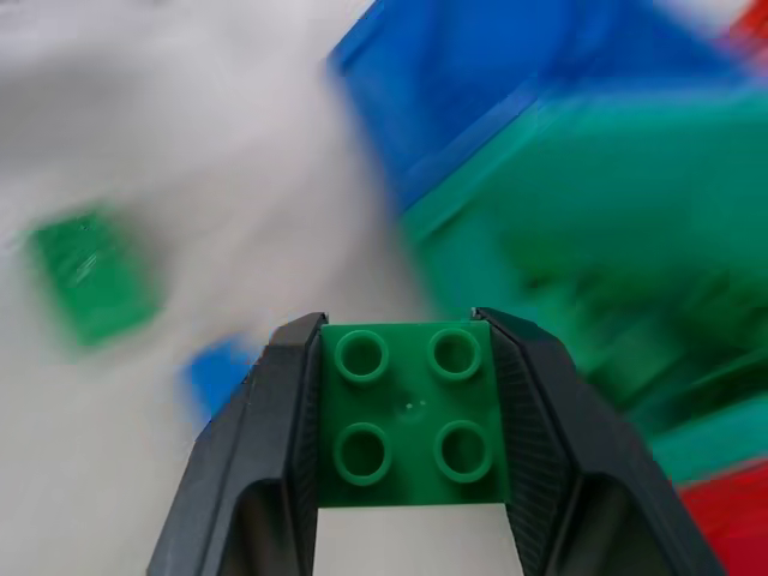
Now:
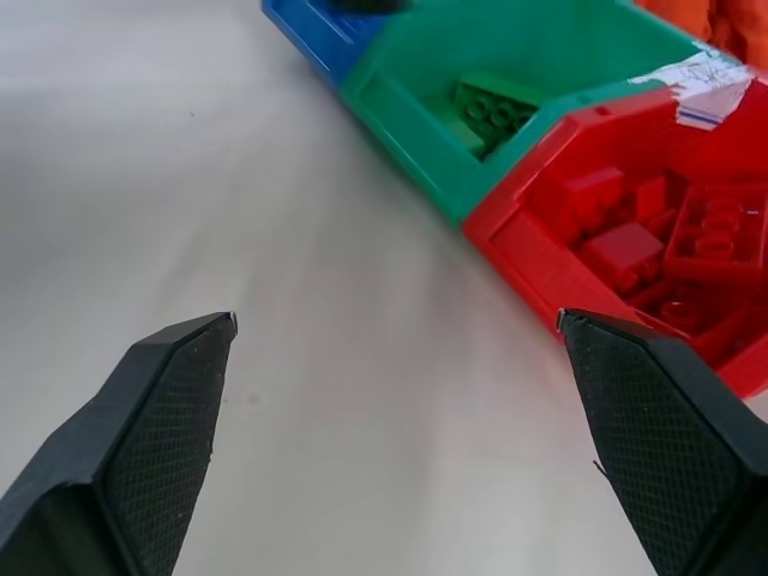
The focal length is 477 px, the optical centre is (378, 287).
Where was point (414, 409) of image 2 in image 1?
out of view
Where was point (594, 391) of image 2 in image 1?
on the gripper
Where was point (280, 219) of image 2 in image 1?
hidden
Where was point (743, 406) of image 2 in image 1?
on the gripper
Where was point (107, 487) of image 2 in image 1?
on the gripper
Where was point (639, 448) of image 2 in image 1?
on the gripper
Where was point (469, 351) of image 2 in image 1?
out of view
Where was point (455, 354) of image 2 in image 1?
out of view
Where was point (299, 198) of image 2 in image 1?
hidden
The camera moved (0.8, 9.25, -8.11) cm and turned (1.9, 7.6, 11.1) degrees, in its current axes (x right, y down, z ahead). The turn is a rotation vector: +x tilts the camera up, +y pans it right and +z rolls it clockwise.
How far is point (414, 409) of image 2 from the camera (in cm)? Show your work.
Match in image 1: out of view, so can't triangulate
Depth ≈ 19.1 cm
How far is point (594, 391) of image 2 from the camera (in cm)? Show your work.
Match in image 1: it moves with the camera, so can't triangulate
Depth ≈ 8.8 cm
